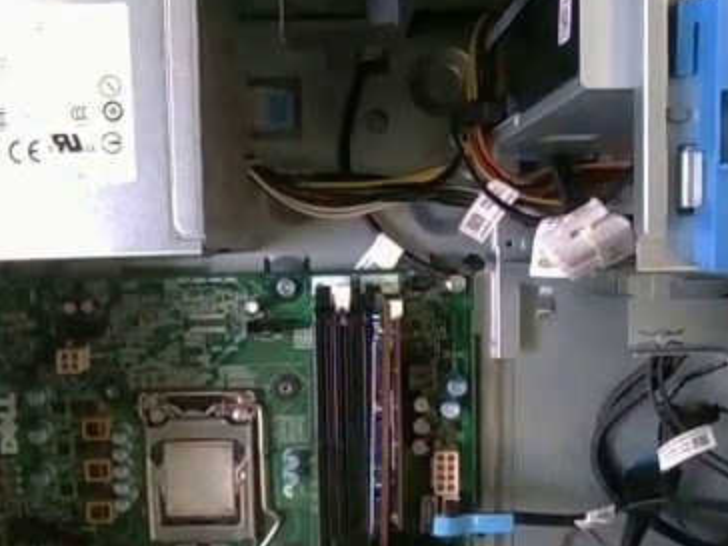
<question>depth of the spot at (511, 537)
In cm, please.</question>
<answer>About 36.1 centimetres from the camera.</answer>
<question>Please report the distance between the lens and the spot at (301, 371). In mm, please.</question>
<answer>It's roughly 338 millimetres from the lens.</answer>
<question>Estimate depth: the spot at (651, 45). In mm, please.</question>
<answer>That's 191 millimetres.</answer>
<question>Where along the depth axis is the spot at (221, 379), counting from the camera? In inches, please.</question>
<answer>Its depth is about 13.2 inches.</answer>
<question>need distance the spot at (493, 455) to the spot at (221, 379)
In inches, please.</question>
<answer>approx 5.0 inches</answer>
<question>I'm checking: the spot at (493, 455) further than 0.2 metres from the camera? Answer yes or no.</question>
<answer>yes</answer>
